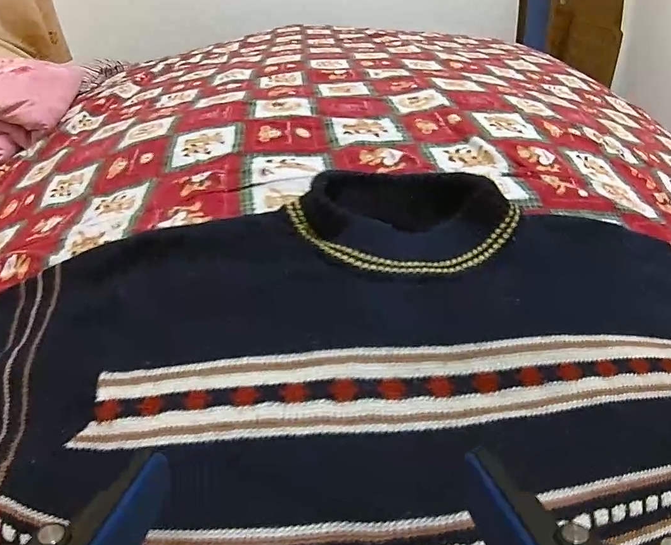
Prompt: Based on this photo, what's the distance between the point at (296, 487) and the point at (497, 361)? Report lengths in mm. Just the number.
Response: 125

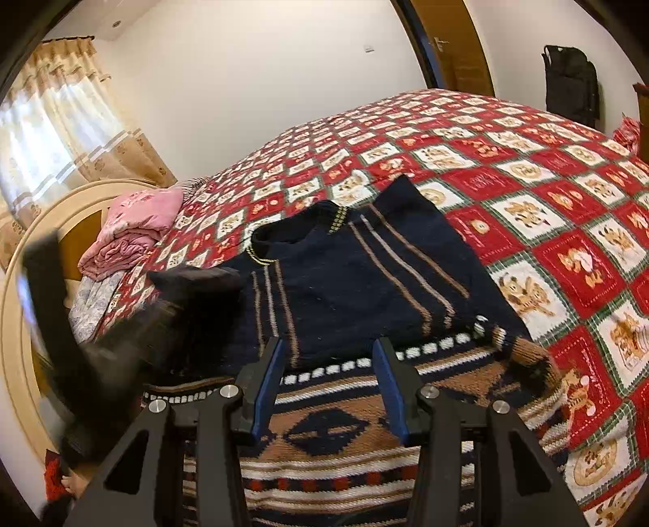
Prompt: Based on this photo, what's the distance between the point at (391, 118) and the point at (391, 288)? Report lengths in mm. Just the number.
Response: 776

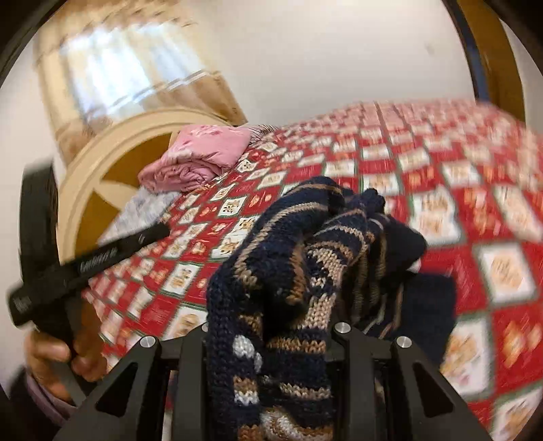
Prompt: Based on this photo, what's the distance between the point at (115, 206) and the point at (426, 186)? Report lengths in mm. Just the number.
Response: 1224

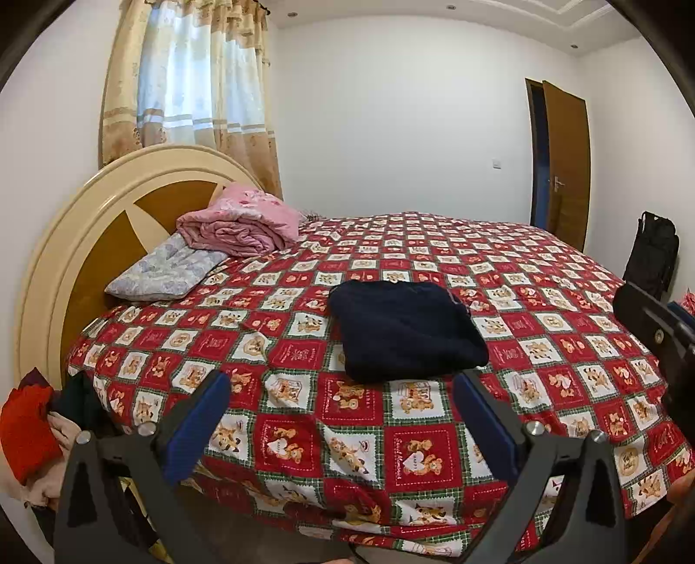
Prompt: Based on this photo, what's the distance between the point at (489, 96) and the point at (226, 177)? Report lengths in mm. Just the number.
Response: 2498

